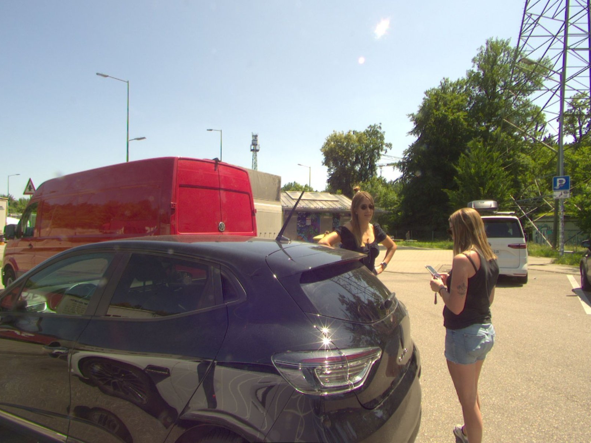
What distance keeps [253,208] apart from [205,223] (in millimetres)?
1172

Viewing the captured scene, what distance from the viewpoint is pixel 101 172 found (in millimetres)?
5941

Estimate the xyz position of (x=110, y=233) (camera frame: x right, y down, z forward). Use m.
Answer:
(-2.89, 0.19, 5.55)

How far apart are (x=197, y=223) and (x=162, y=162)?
95 cm

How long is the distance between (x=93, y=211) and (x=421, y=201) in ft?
166

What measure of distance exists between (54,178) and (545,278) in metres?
13.8

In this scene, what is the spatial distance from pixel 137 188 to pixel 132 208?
1.00 ft

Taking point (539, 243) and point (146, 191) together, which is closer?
point (146, 191)

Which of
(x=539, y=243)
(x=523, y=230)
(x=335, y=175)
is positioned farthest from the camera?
(x=335, y=175)

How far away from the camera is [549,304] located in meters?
7.40

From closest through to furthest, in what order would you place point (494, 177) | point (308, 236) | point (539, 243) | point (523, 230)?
point (523, 230)
point (308, 236)
point (494, 177)
point (539, 243)

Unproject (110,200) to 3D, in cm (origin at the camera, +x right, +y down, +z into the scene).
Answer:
(-293, -31, 565)

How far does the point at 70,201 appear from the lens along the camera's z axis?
6454 millimetres

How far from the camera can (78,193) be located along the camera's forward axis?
6.29m

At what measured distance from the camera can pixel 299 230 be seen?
2949cm

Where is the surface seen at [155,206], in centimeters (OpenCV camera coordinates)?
(-196, -20, 500)

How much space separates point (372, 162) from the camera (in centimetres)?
6465

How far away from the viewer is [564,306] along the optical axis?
7367 mm

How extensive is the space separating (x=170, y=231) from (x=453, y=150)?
173 ft

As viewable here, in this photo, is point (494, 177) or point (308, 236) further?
point (494, 177)

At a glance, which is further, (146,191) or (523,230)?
(523,230)

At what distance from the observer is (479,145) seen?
33495mm

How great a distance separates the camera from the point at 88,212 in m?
5.97
